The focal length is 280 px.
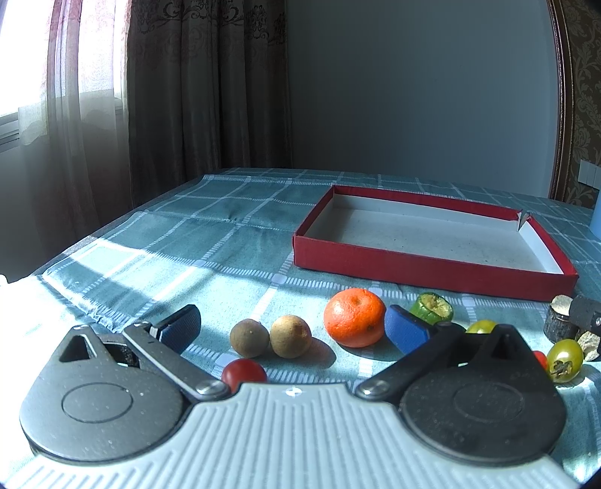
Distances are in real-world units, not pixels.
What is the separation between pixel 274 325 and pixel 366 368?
0.218 ft

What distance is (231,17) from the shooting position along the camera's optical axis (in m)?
0.770

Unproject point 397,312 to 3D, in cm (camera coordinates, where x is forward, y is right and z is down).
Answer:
(12.5, 5.0, 3.5)

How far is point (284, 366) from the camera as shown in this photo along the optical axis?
0.167 meters

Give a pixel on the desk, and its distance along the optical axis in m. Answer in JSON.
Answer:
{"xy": [233, 211], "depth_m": 0.417}

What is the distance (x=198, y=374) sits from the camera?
68 mm

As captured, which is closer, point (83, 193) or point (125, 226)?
point (125, 226)

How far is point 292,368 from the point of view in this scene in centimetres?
16.5

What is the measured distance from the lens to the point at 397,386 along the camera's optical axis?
0.061 metres

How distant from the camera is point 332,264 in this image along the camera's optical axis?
258mm

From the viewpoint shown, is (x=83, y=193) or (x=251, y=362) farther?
(x=83, y=193)

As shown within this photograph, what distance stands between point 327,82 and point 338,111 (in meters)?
0.150

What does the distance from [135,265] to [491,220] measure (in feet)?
1.590

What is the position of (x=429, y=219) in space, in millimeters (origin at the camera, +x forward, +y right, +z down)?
(373, 197, -28)

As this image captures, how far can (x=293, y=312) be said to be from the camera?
0.219 meters

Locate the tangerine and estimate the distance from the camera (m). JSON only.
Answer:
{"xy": [354, 317], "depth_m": 0.172}

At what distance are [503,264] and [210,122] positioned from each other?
2.926 feet

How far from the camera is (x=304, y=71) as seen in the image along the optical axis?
116.3 centimetres

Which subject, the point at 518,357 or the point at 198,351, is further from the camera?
the point at 198,351
